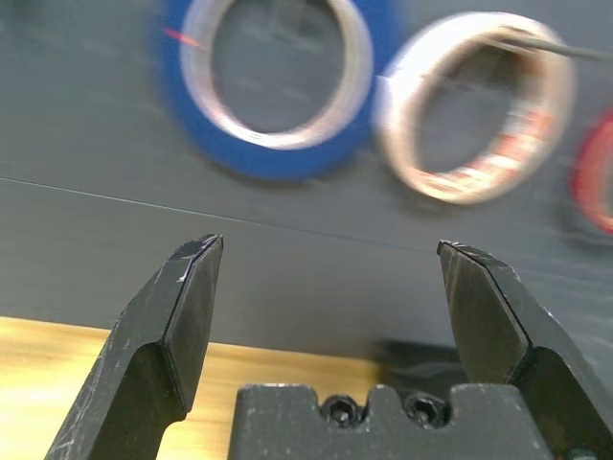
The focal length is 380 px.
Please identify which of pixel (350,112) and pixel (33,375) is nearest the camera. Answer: Pixel (350,112).
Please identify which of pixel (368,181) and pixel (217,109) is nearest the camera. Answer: Pixel (217,109).
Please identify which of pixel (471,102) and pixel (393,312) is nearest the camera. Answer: Pixel (471,102).
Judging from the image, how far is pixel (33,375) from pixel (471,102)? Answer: About 32.5 centimetres.
